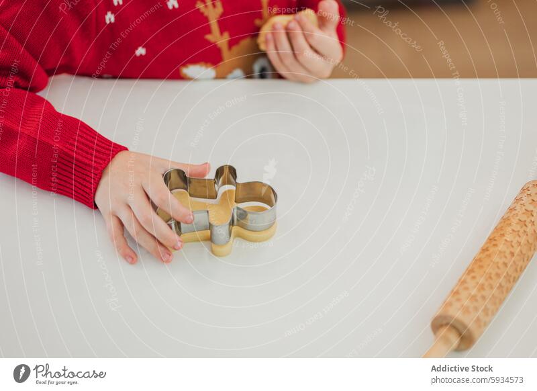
Does the metal cookie cutter near (211, 193) fit in 20 centimeters of space side to side? Answer: yes
Actual length of the metal cookie cutter near (211, 193), please. Measure in centimetres. Answer: From one end to the other, the metal cookie cutter near (211, 193) is roughly 9.6 centimeters.
Q: distance between the piece of dough in hand near (284, 23) and the metal cookie cutter near (211, 193) (centimetres)? Answer: The estimated distance from the metal cookie cutter near (211, 193) to the piece of dough in hand near (284, 23) is 24.1 centimeters.
